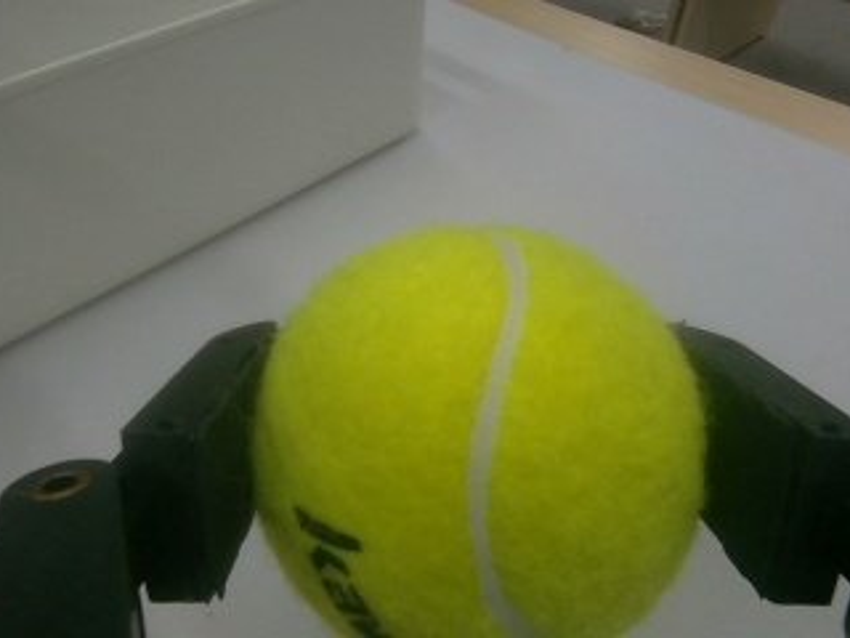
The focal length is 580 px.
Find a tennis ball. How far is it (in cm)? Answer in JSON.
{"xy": [476, 437], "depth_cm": 6.6}
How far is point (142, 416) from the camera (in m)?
0.069
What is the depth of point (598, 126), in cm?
32.6
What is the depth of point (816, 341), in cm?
22.3
